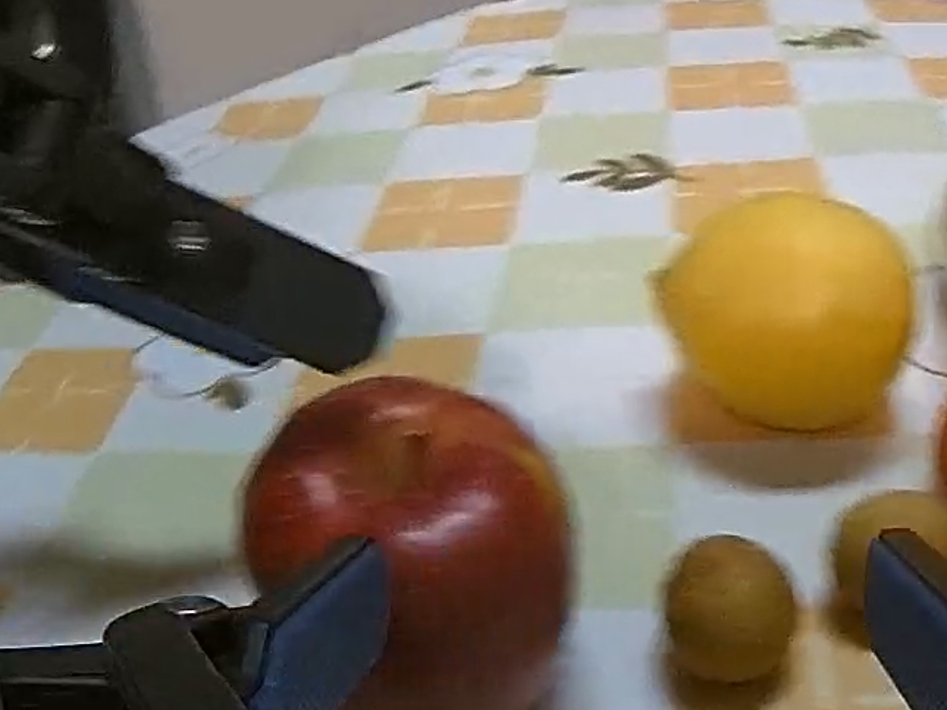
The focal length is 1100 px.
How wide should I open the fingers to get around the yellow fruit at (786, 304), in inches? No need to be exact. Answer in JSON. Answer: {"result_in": 2}
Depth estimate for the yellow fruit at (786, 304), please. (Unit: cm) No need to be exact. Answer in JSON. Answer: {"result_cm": 24}
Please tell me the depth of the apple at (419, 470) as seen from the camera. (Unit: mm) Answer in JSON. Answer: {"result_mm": 184}
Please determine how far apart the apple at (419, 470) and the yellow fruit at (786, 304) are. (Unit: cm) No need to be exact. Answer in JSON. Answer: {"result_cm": 10}
